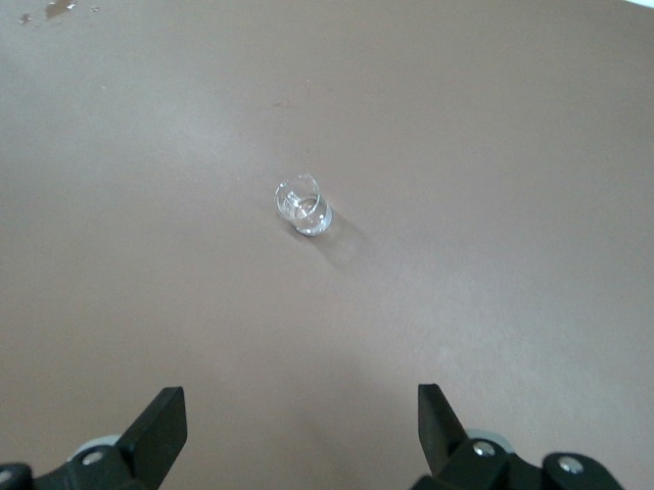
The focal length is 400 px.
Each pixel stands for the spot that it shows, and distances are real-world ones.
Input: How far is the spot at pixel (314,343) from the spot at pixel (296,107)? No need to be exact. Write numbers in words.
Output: Two hundred eighty-nine millimetres.
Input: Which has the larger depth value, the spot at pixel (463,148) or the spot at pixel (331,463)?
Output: The spot at pixel (463,148).
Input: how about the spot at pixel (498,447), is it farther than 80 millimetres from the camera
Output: Yes.
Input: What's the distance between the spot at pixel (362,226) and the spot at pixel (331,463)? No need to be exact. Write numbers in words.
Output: Two hundred thirty-six millimetres.
